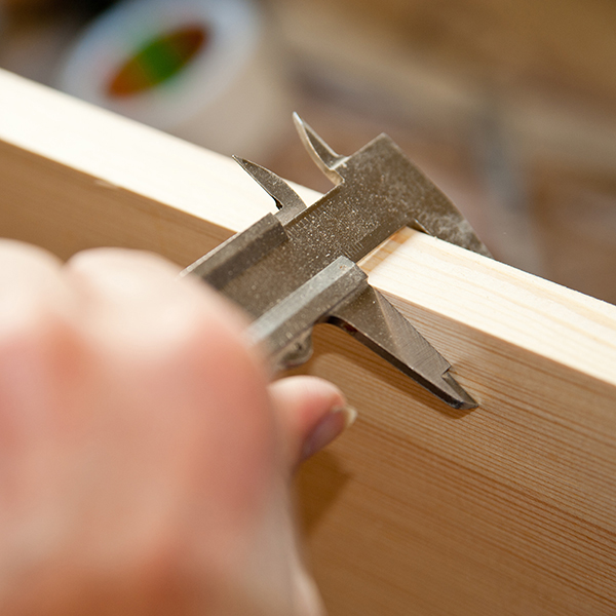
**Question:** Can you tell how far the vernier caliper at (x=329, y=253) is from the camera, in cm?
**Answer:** I'd say 20.8 cm.

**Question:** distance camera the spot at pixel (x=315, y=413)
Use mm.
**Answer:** I'd say 191 mm.

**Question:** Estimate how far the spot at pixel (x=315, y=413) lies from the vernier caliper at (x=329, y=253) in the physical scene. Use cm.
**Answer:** 3.6 cm or so.

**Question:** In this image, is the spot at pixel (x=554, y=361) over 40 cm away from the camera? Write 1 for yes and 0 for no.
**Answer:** 0

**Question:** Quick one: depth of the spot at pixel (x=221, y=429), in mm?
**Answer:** Around 151 mm.

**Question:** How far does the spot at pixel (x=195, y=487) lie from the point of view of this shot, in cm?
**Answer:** I'd estimate 15.0 cm.

